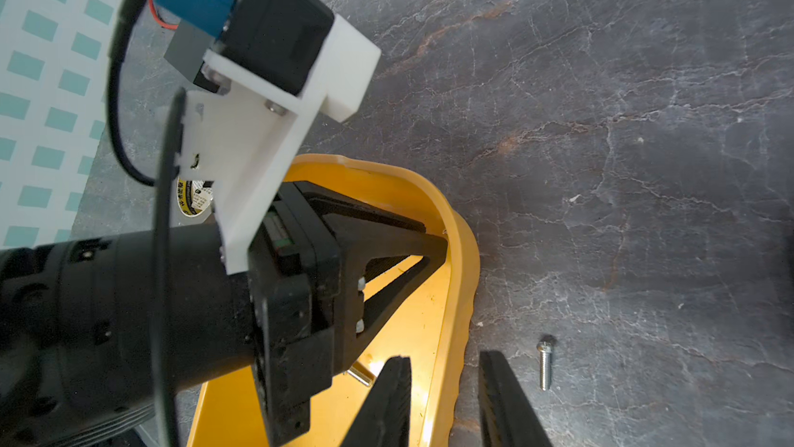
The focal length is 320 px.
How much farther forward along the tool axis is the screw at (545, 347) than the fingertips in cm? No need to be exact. 7 cm
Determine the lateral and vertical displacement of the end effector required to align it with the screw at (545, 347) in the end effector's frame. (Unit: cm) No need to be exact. 6 cm right, 7 cm down
